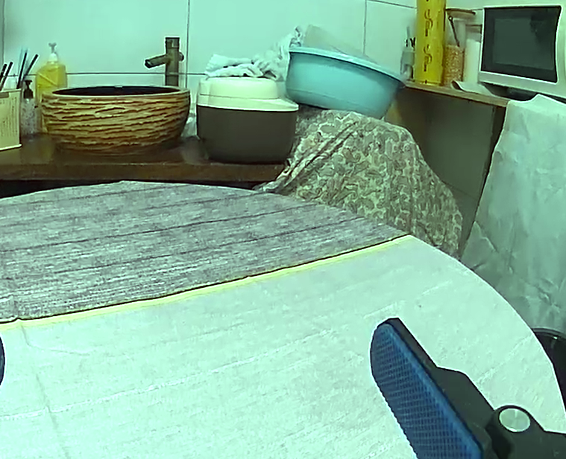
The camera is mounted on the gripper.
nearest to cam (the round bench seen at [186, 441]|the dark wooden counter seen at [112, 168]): the round bench
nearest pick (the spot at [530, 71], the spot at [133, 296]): the spot at [133, 296]
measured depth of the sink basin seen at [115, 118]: 93.9 cm
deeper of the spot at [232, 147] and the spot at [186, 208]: the spot at [232, 147]
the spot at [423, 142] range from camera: 161.9 cm
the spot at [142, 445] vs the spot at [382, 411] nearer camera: the spot at [142, 445]
